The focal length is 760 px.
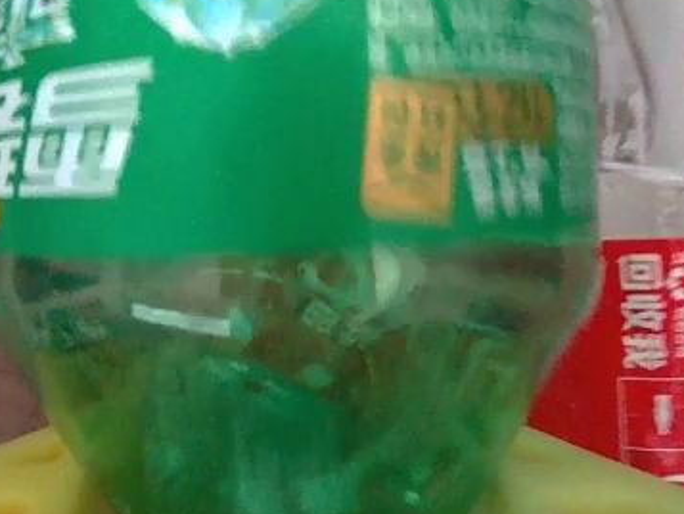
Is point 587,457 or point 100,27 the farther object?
point 587,457

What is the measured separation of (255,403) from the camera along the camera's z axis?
0.195 ft

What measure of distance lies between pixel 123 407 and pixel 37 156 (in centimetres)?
2.2

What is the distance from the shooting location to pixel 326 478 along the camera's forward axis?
0.205 feet

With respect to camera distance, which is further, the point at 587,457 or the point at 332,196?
the point at 587,457

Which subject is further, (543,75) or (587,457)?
(587,457)

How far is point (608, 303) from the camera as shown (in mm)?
111

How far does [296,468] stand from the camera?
0.062 meters

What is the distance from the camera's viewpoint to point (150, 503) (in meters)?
0.066

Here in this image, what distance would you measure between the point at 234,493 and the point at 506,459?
35mm

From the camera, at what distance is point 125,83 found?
0.055 meters

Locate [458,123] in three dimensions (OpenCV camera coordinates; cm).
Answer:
(0.9, -1.0, 5.8)

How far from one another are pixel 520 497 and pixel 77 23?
0.058 metres

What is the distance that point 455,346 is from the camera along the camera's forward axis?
0.062m

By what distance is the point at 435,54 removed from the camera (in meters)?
0.057

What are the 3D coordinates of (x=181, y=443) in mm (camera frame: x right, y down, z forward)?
(-13, 15, 62)

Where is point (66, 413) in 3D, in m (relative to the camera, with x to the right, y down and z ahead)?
(-0.024, 0.014, 0.066)

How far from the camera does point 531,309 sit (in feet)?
0.215

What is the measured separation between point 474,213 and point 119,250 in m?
0.028

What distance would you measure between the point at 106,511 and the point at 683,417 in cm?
7.9
